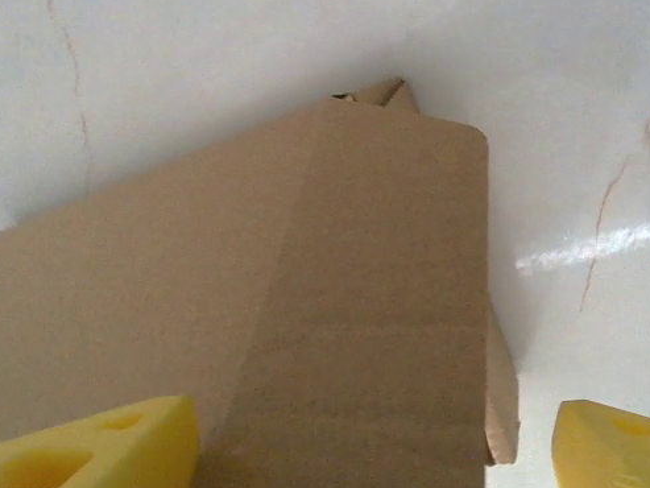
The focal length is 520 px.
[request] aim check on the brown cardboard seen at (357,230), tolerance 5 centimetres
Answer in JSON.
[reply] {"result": true}
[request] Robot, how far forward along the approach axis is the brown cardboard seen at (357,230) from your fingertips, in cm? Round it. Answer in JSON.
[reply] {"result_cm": 4}
